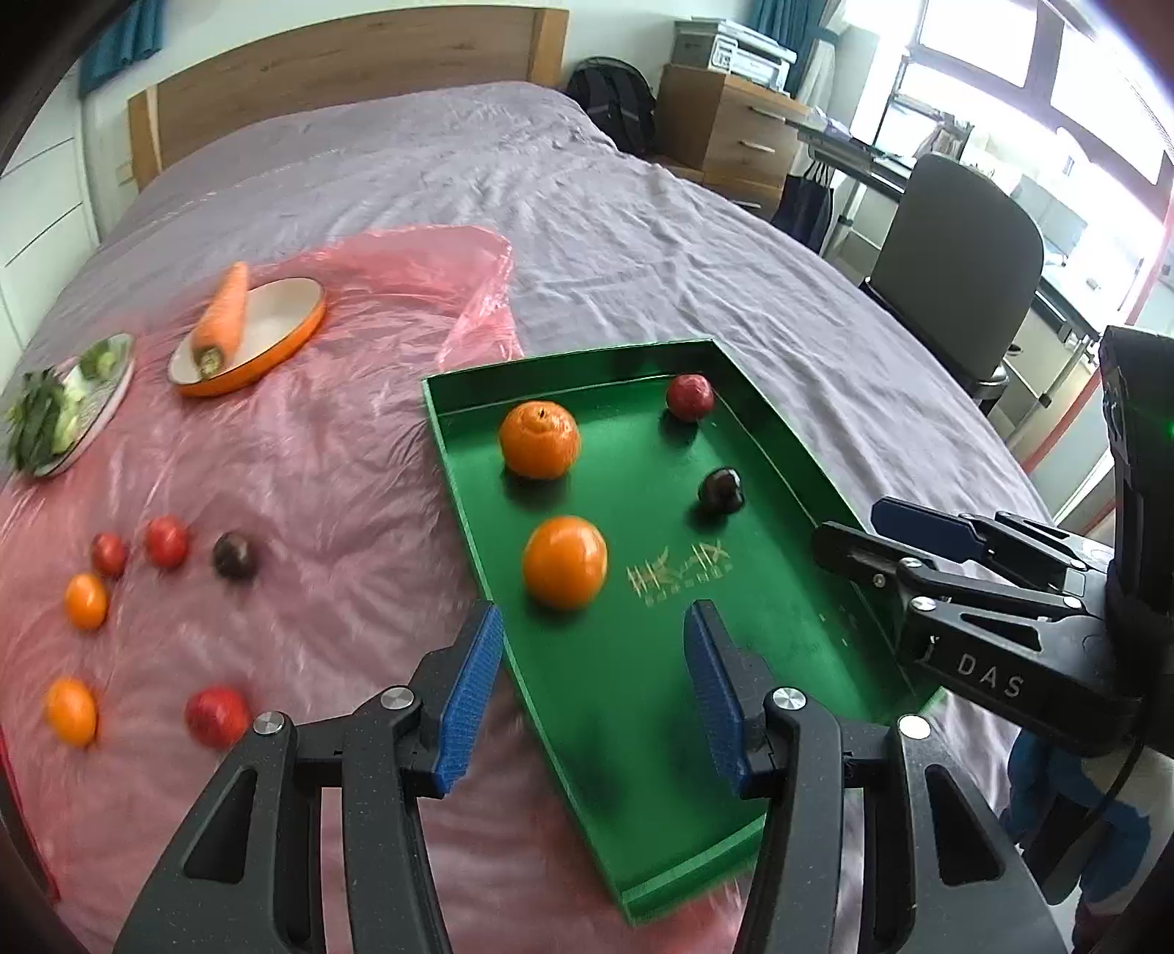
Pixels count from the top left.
To drag the carrot at pixel column 218, row 332 away from the red apple at pixel column 690, row 395, should I pull it leftward in the picture?
A: yes
B: no
A: yes
Which way could the red apple at pixel column 690, row 395 slide in the image and risk hitting the carrot at pixel column 218, row 332, right or left?
A: left
B: right
A: left
